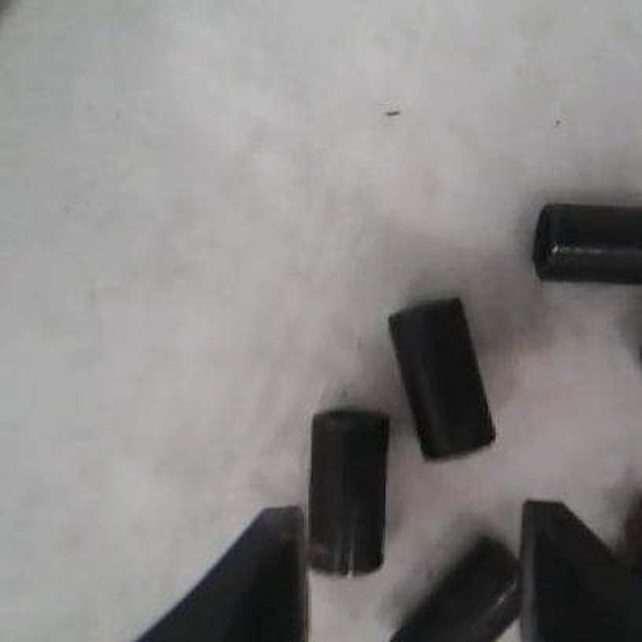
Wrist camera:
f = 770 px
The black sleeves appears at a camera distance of 17 cm.
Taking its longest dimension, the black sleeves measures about 4 cm.
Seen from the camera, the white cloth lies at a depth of 18 cm.
